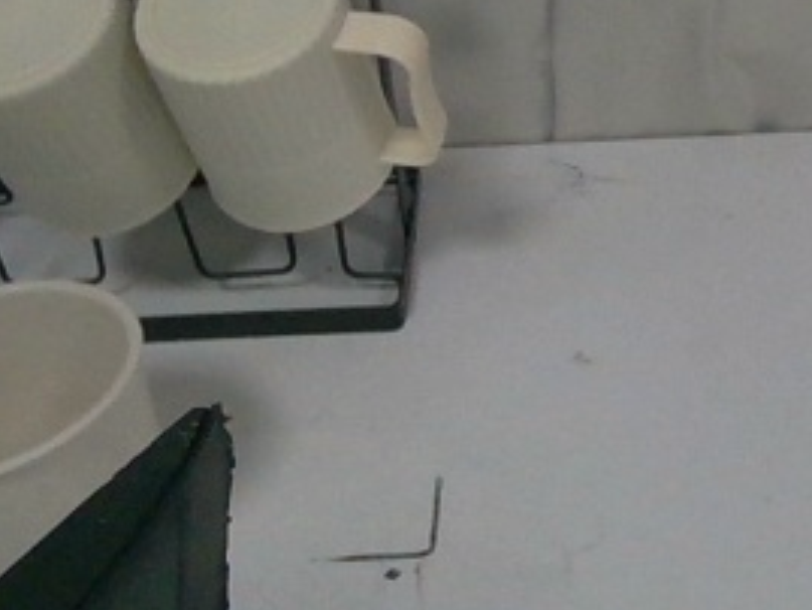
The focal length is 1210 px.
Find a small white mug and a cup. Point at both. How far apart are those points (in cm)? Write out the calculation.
Small white mug: at (19, 37), depth ≈ 41.6 cm
Cup: at (255, 40), depth ≈ 41.8 cm
Difference across the image ≈ 8.2 cm
Depth difference = 41.8 - 41.6 = 0.2 cm
Distance = √(difference across the image² + depth difference²) = √(8.2² + 0.2²) = 8.2 cm
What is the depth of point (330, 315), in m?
0.52
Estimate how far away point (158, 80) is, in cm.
42.2
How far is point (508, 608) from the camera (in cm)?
39.5
